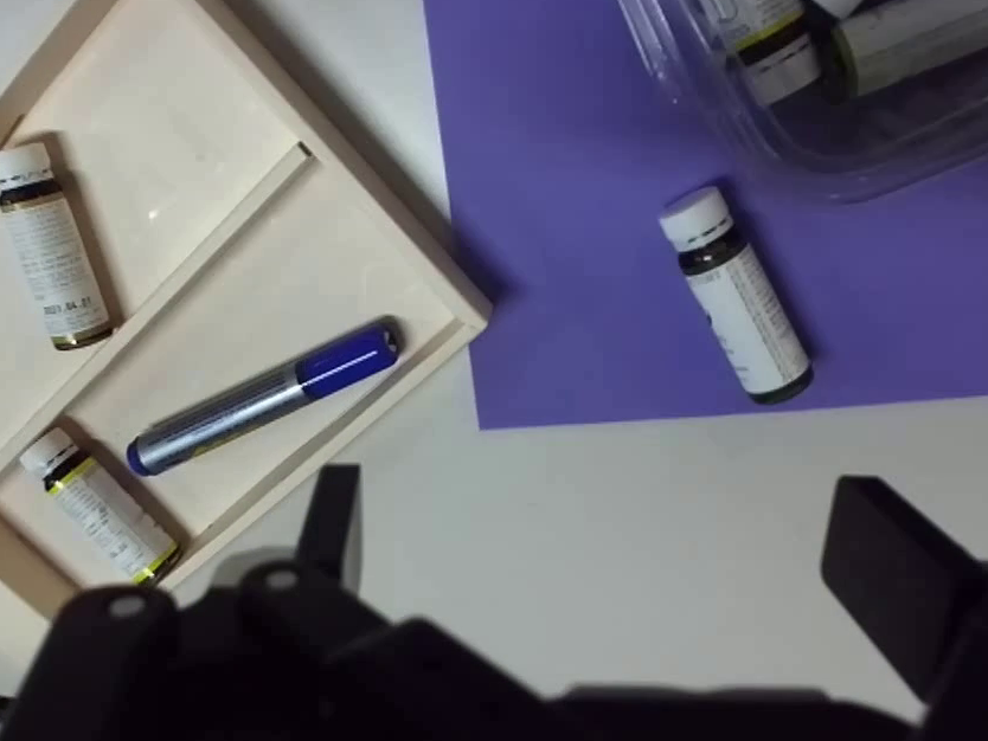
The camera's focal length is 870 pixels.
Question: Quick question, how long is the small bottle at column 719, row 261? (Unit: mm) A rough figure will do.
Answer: 82 millimetres.

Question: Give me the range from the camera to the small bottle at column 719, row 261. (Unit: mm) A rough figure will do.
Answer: 293 millimetres.

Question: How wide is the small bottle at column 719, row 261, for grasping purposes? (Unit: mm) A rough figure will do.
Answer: 23 millimetres.

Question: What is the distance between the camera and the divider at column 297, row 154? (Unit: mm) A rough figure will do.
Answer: 300 millimetres.

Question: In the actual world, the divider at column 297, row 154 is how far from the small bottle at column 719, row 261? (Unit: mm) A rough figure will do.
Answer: 149 millimetres.

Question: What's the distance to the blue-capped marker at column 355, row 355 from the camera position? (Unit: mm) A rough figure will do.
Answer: 334 millimetres.

